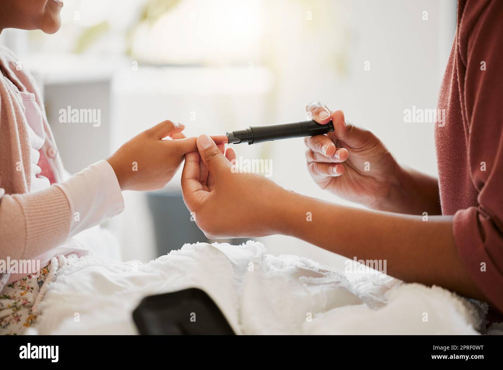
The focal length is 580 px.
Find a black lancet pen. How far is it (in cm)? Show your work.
Pixel: (278, 132)
Endpoints: (227, 137), (333, 125)
Size in the image = sqrt((333 - 227)^2 + (137 - 125)^2) = 107 px
Actual size ≈ 10.5 cm
Distance = focal length * actual size / size in the image = 580 * 10.5 / 107 = 56.9 cm
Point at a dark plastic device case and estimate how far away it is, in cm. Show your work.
Pixel: (181, 315)
Endpoints: (132, 312), (226, 319)
Size in the image = sqrt((226 - 132)^2 + (319 - 312)^2) = 94 px
Actual size ≈ 7.2 cm
Distance = focal length * actual size / size in the image = 580 * 7.2 / 94 = 44.4 cm
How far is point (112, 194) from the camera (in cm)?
53.6
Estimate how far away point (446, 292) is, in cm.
43.8
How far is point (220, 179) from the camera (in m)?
0.528
